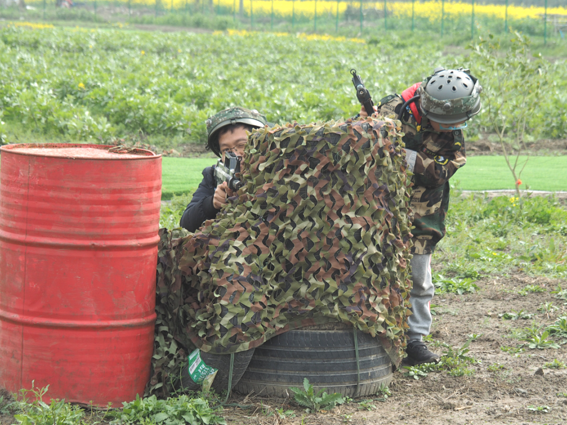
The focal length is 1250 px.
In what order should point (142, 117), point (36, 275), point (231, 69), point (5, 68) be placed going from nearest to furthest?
point (36, 275) → point (142, 117) → point (5, 68) → point (231, 69)

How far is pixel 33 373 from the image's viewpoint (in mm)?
6031

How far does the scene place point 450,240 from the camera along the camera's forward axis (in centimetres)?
1390

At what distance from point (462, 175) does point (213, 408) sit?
1649 cm

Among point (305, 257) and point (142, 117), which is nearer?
point (305, 257)

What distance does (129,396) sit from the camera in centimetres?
632

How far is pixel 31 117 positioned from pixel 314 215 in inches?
810

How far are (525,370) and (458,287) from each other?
378cm

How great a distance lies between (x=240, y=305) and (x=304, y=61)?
48.0 meters

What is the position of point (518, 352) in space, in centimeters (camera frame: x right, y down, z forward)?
(155, 92, 828)

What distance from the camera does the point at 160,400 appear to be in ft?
19.9

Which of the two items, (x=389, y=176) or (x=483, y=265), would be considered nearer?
(x=389, y=176)

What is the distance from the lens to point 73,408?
235 inches

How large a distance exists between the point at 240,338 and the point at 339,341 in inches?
22.4

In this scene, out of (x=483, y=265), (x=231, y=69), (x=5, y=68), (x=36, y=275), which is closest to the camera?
(x=36, y=275)

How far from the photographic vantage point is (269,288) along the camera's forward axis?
6.20 metres

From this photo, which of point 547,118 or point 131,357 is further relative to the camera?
point 547,118

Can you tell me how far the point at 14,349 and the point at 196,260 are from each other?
1.10 m

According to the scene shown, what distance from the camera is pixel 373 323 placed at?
6.45 metres

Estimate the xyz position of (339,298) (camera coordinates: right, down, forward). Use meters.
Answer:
(0.28, 0.43, 6.28)

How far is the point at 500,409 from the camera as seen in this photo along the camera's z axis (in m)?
6.45

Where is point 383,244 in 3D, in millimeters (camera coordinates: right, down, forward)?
(522, 167, 6543)

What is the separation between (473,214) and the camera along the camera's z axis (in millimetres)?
15883
